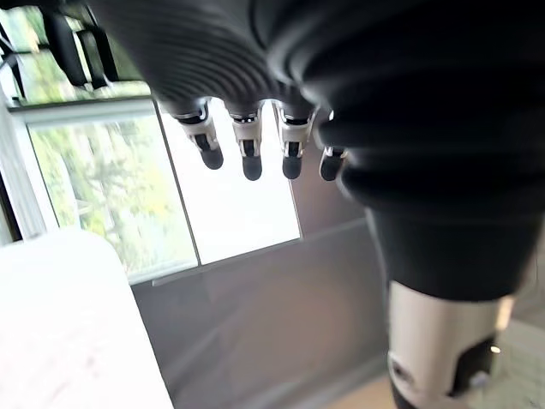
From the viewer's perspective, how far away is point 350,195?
0.067 meters

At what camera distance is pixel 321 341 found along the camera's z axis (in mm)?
1401

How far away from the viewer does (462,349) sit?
0.061m

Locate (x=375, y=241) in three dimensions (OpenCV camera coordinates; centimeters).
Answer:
(2.9, 1.0, 7.1)

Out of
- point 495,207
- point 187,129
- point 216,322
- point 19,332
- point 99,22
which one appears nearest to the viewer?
point 495,207

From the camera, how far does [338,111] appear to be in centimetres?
6.1

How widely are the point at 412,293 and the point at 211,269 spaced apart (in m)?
1.302

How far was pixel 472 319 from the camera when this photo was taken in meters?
0.059

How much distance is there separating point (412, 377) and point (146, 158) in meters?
1.576

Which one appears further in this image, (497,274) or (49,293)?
(49,293)

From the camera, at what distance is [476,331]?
0.195 feet

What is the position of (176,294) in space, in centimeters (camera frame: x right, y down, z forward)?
(-45.9, 43.1, 124.1)

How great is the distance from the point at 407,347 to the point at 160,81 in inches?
4.43

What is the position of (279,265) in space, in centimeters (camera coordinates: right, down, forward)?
(3.9, 32.5, 137.0)

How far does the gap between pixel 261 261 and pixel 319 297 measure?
39.2 cm

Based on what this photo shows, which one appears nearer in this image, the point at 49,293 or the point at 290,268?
the point at 49,293

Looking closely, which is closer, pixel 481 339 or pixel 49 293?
pixel 481 339

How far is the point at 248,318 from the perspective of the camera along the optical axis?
1.314 meters

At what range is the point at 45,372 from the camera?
17.1 cm

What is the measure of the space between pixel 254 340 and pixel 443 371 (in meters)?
1.422

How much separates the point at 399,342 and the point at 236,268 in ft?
4.234

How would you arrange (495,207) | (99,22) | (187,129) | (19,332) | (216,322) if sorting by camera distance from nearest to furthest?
(495,207), (99,22), (187,129), (19,332), (216,322)

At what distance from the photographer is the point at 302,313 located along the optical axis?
1.391 meters
